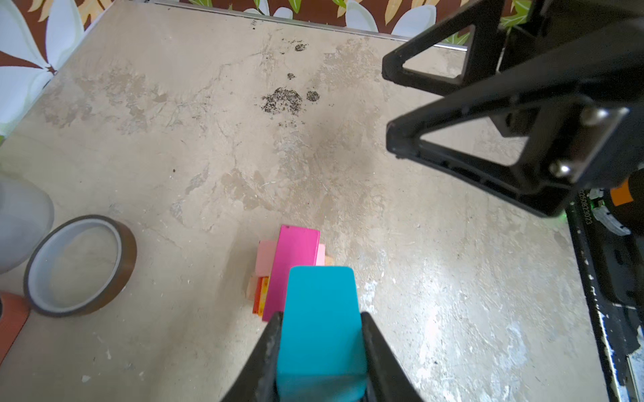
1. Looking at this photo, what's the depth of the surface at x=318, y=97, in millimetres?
323
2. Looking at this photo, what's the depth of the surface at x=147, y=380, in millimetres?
202
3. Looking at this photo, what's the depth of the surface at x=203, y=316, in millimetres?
221
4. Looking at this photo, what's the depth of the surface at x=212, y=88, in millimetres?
325
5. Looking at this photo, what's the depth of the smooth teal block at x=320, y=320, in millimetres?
84
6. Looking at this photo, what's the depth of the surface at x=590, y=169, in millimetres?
81
